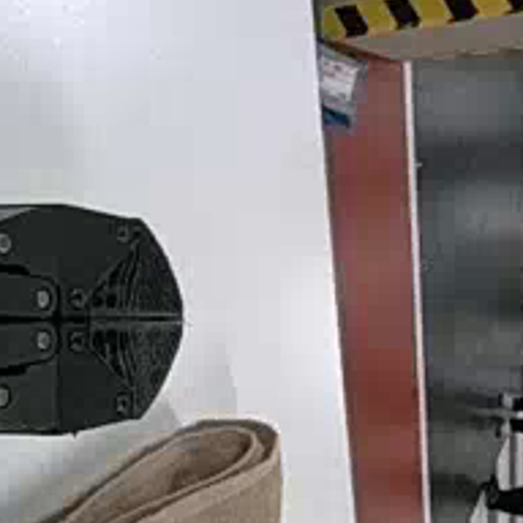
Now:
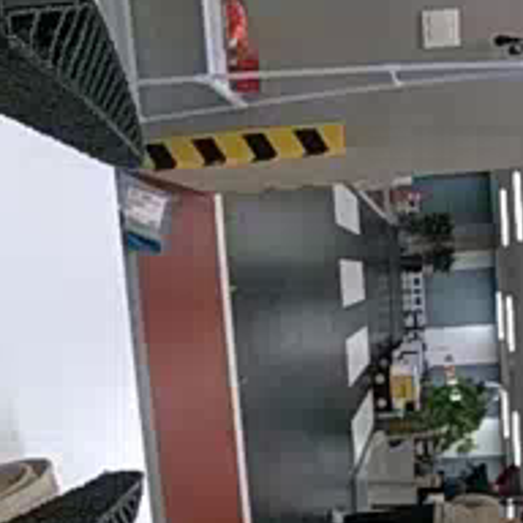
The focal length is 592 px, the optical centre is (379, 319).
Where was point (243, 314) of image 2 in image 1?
[428, 192]
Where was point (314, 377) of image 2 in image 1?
[494, 257]
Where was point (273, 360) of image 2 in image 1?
[457, 241]
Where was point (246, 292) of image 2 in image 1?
[431, 169]
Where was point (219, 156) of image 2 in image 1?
[413, 17]
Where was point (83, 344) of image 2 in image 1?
[285, 250]
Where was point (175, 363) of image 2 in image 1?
[361, 241]
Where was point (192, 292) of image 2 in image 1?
[379, 169]
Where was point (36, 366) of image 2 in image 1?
[239, 277]
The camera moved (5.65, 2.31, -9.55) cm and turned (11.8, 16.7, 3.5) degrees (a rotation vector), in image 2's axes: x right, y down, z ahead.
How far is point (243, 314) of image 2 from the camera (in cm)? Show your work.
In image 1: (428, 192)
Lens distortion: small
Without the rotation = (428, 192) rotated by (-11.8, -16.7, -3.5) degrees = (250, 318)
Disparity in x = 250 - 243 = 7 px, too small to triangulate
Estimated depth ≈ 336.2 cm
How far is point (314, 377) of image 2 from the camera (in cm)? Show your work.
In image 1: (494, 257)
Lens distortion: small
Without the rotation = (494, 257) rotated by (-11.8, -16.7, -3.5) degrees = (319, 379)
Disparity in x = 319 - 314 = 5 px, too small to triangulate
Estimated depth ≈ 517.7 cm
